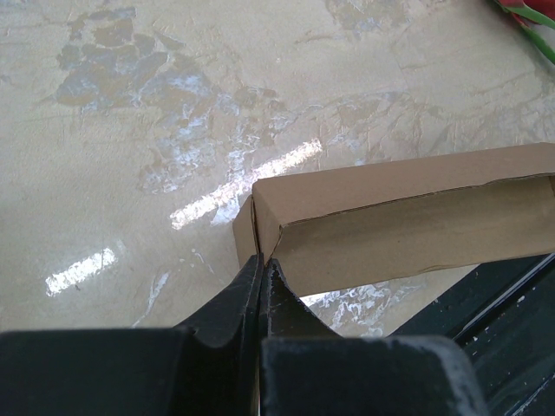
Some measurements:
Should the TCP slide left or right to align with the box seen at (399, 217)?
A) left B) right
B

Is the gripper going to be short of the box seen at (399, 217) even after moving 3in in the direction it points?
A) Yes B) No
B

